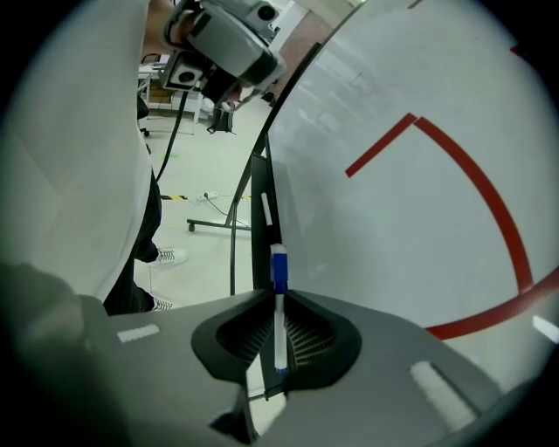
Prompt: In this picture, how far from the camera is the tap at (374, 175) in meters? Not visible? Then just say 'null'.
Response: null

Prompt: Report the depth value at the tray at (259, 188). Use meters. Not visible? Then just say 'null'.
Response: 0.255 m.

Prompt: Locate a whiteboard marker with one point. Not visible? Then just say 'null'.
Response: (279, 314)

Prompt: dist pixel (273, 180) to pixel (394, 195) in meters?
Response: About 0.229 m.

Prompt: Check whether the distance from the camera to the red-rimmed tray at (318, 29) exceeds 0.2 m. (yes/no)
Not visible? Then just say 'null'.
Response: null

